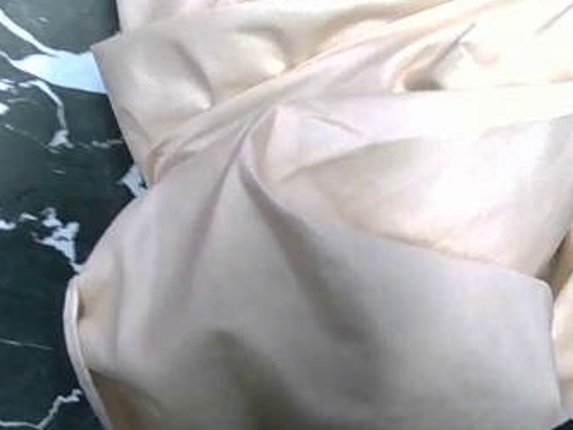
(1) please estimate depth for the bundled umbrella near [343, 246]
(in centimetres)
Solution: Estimated at 7.6 centimetres.
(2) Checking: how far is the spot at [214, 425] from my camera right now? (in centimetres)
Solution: Somewhere near 8.7 centimetres.
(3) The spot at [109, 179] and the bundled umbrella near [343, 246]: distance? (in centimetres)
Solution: About 7.6 centimetres, straight-line.
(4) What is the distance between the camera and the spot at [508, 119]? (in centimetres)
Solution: About 8.4 centimetres.
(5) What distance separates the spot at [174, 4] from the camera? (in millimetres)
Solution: Looks like 109 millimetres.
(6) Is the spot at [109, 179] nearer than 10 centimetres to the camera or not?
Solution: No.
